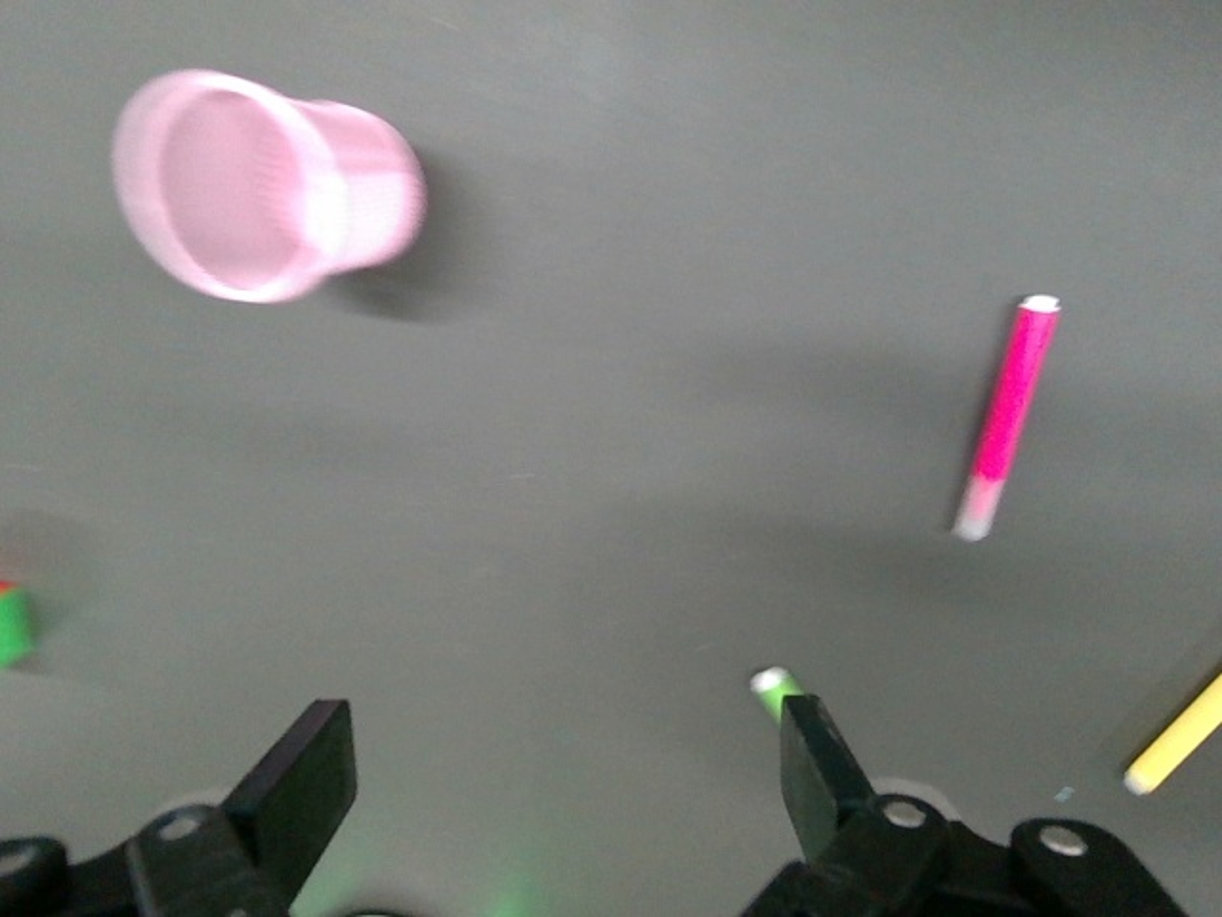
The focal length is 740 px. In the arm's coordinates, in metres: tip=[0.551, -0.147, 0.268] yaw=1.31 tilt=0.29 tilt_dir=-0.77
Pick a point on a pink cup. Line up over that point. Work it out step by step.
Pink cup: at (256, 191)
Where the gripper would land: (668, 415)
Error right in the image ~ -0.211 m
Error up in the image ~ 0.124 m
Image right, in the arm's axes = (cos(yaw), sin(yaw)) = (cos(1.31), sin(1.31)) = (0.258, 0.966)
Image up, in the arm's axes = (-sin(yaw), cos(yaw)) = (-0.966, 0.258)
Move = error right * image right + error up * image up = -0.211 * (0.258, 0.966) + 0.124 * (-0.966, 0.258) = (-0.174, -0.172) m
New position = tip + move = (0.551, -0.147) + (-0.174, -0.172) = (0.377, -0.319) m
Length of the move = sqrt((-0.174)**2 + (-0.172)**2) = 0.245 m
Lined up already (within 0.02 m)? 0.245 >= 0.02, so no
